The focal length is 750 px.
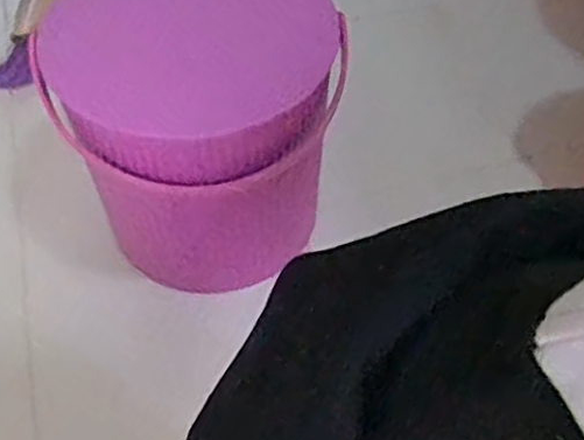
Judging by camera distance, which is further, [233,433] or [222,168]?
[222,168]

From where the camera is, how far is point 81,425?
2.403 ft

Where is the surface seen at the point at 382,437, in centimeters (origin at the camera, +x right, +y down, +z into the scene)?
(3.6, 8.6, 30.2)

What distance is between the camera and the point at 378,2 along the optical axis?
1.27 m

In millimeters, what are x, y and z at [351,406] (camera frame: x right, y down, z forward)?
(24, 75, 306)

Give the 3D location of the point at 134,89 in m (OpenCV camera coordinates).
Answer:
(-0.129, -0.107, 0.619)

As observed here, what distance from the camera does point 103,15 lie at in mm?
660

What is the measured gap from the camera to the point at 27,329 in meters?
0.81

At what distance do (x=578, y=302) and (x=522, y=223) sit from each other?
0.12m

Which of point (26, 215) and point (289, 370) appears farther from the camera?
point (26, 215)

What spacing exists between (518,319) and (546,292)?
0.02 meters

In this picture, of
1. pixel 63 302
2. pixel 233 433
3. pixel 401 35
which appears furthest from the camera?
pixel 401 35

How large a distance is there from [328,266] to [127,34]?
415 mm

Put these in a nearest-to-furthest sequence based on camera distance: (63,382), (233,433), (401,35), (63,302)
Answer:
(233,433) < (63,382) < (63,302) < (401,35)

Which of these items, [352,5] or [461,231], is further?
[352,5]

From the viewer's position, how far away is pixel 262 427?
0.982 ft

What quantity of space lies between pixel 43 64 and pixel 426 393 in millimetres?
446

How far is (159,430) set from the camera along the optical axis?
0.77 meters

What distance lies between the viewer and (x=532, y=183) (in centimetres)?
89.6

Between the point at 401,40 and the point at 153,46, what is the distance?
28.44 inches

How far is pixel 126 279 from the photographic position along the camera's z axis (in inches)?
32.99

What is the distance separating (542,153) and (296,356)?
0.69m

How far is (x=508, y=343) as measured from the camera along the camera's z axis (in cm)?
30.2
